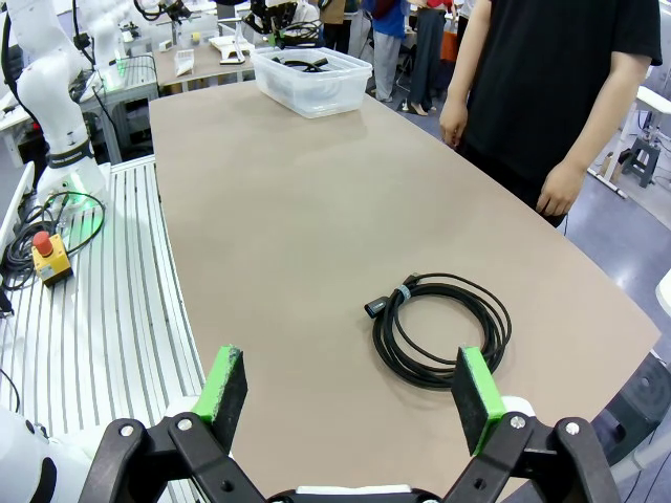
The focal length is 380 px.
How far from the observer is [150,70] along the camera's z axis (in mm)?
1845

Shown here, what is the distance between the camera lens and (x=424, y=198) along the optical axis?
631 mm

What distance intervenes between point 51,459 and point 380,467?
33.2cm

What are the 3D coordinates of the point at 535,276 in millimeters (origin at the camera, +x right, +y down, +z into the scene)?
(291, 23, 505)

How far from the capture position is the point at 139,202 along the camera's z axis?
2.758 feet

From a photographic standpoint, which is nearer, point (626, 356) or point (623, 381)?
point (623, 381)

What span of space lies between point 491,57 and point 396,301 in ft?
2.149

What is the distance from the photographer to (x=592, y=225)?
7.306 ft

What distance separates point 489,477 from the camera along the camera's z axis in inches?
2.74

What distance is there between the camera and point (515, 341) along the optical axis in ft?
1.376

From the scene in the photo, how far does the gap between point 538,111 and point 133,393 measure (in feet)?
3.017

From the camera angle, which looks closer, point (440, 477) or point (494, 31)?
point (440, 477)

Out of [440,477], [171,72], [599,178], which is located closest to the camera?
[440,477]

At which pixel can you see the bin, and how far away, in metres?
(315, 80), 0.772 metres

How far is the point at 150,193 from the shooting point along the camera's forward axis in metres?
0.871

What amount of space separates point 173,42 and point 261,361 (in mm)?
3013

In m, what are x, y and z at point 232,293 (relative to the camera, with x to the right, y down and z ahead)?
(-0.130, 0.042, 0.455)

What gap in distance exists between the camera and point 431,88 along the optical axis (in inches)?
130.69
